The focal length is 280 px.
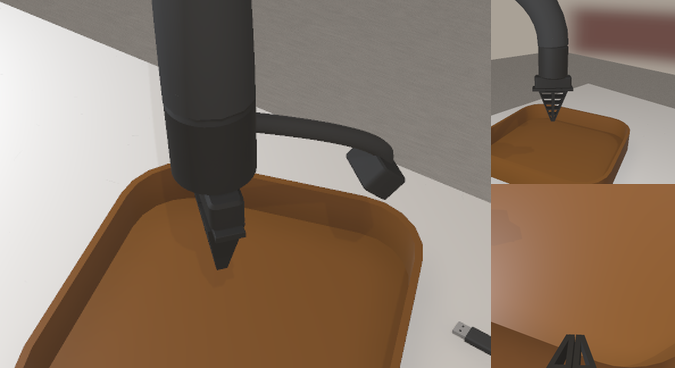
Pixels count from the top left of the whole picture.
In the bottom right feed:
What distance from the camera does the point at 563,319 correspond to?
9.74 inches

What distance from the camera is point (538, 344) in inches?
10.55

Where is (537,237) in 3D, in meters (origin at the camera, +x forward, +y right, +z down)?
(0.187, -0.030, -0.026)

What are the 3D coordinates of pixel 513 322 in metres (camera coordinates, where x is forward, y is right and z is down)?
(0.254, -0.063, 0.042)

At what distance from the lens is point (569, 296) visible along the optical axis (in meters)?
0.23

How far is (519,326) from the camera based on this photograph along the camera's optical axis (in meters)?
0.26

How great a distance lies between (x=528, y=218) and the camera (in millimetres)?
178

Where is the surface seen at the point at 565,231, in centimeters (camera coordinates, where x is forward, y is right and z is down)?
(18.3, -1.1, -2.9)

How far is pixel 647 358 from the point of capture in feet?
0.94

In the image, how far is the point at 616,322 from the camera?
247 mm

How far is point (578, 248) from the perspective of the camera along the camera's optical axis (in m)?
0.19

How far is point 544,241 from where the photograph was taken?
19.0 centimetres

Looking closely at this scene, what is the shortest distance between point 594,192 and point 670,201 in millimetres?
46
